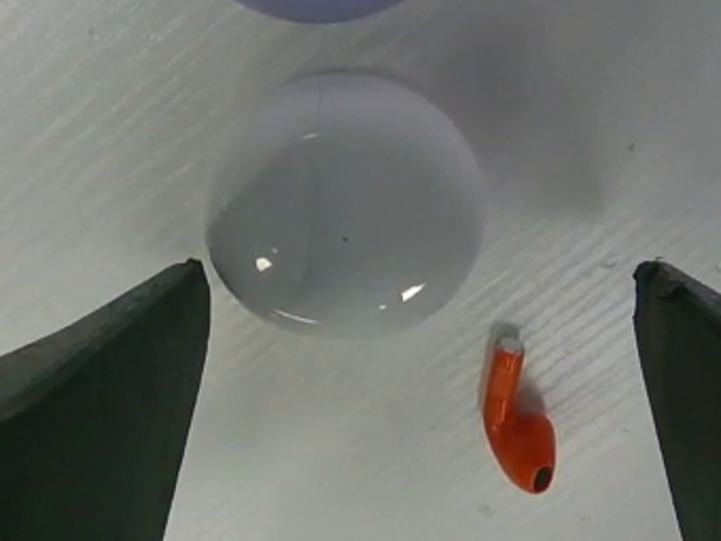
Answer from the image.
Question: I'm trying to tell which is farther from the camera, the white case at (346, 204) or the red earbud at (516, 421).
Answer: The farther one is the red earbud.

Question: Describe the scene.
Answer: A glossy, rounded white object sits on a pale, streaky surface, with a shiny orange-red earbud lying below it to the right. Dark gripper fingers reach in from the left and right edges. Part of a purple rounded object shows at the top.

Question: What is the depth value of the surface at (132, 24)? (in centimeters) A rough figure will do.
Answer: Roughly 14 cm from the viewpoint.

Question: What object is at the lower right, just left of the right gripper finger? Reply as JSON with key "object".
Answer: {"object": "earbud"}

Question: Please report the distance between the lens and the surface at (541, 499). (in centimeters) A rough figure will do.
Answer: It's 19 cm away.

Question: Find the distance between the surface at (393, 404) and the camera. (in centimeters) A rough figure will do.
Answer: The depth is 18 cm.

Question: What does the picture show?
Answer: It shows a gripper's view of a pale surface with a glossy white rounded object, an orange-red earbud and the edge of something purple.

